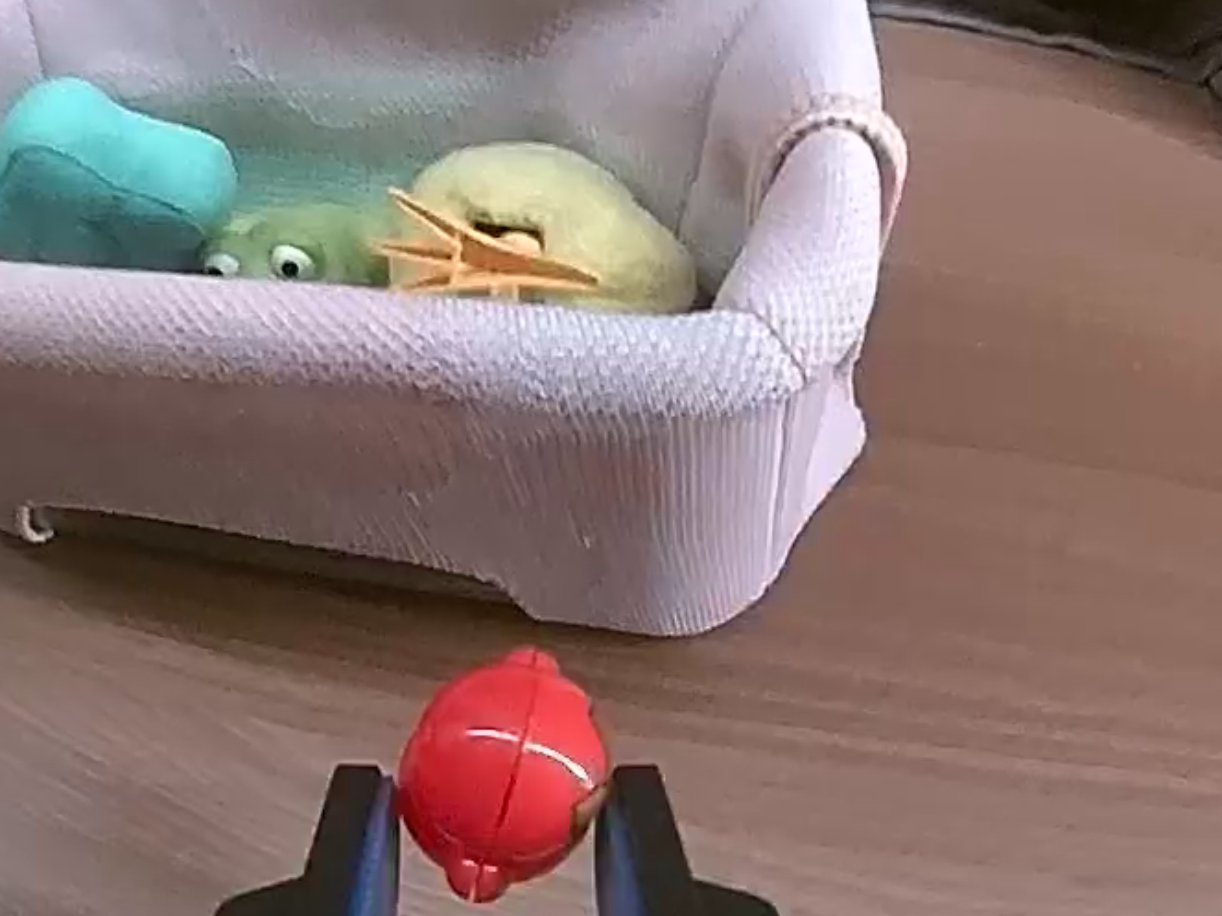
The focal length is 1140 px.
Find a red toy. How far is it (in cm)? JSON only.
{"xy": [500, 769], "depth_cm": 10.4}
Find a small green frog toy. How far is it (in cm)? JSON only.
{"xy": [282, 244], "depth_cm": 25.8}
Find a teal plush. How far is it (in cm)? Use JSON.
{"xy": [82, 168], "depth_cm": 23.4}
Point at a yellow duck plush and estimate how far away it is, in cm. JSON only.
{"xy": [550, 218], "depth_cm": 21.3}
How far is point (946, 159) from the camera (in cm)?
36.3
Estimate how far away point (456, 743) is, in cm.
10.6
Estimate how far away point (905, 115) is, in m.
0.383
